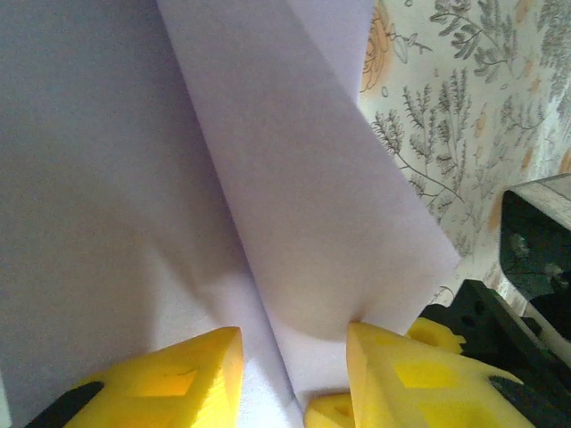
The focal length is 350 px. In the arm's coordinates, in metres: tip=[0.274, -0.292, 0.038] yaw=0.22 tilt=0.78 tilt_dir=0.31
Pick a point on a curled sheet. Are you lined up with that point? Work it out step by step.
Curled sheet: pixel (343, 245)
Where the gripper would land if lowered vertically: (246, 307)
Offset right in the picture ~ 0.014 m
Offset up in the picture ~ 0.026 m
Picture right, in the arm's axes = (cos(yaw), sin(yaw)) = (cos(0.22), sin(0.22)) = (0.976, 0.218)
Picture up, in the arm's axes = (-sin(yaw), cos(yaw)) = (-0.218, 0.976)
Move = offset right * picture right + offset up * picture up = 0.014 * (0.976, 0.218) + 0.026 * (-0.218, 0.976) = (0.008, 0.028) m
Target = tip + move = (0.274, -0.292) + (0.008, 0.028) = (0.282, -0.264) m
Distance to move = sqrt(0.008**2 + 0.028**2) = 0.029 m
Lined up (within 0.02 m)? 0.029 >= 0.02, so no
